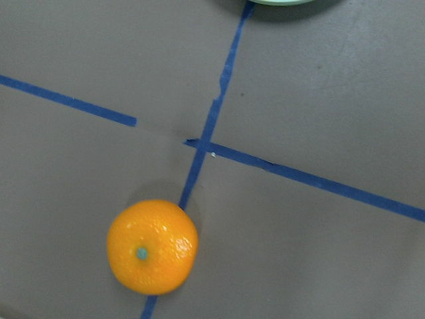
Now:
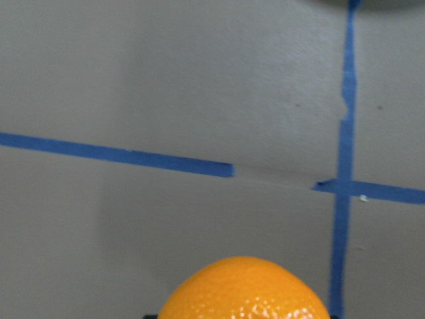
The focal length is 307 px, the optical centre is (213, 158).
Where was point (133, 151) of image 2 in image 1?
[76, 98]
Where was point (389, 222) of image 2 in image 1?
[225, 173]
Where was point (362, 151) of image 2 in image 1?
[221, 123]
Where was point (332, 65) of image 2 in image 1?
[218, 58]
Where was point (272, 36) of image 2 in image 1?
[183, 30]
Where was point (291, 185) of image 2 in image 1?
[170, 138]
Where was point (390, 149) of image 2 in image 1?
[240, 125]
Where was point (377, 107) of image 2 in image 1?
[240, 94]
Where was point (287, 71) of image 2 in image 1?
[187, 58]
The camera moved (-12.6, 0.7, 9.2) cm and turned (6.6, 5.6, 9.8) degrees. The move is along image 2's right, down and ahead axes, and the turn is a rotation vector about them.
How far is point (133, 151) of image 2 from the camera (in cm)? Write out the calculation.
Match in image 1: (76, 98)
Lens distortion: small
Corrected for the turn = (76, 98) rotated by (-6.6, -5.6, -9.8) degrees = (35, 159)
Shift in x = 35 − 133 = -98 px
Pixels from centre = 35 − 213 = -178 px
Depth = (focal length × move right − pixels from centre × move ahead) / shift = (307 × (-12.6) − (-178) × 9.2) / (-98) = (-3868.2 − (-1637.6)) / (-98) = -2230.6 / (-98) = 22.8 cm
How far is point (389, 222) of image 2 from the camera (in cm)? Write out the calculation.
Match in image 1: (225, 173)
Lens distortion: small
Corrected for the turn = (225, 173) rotated by (-6.6, -5.6, -9.8) degrees = (201, 209)
Shift in x = 201 − 389 = -188 px
Pixels from centre = 201 − 213 = -12 px
Depth = (focal length × move right − pixels from centre × move ahead) / shift = (307 × (-12.6) − (-12) × 9.2) / (-188) = (-3868.2 − (-110.4)) / (-188) = -3757.8 / (-188) = 20.0 cm
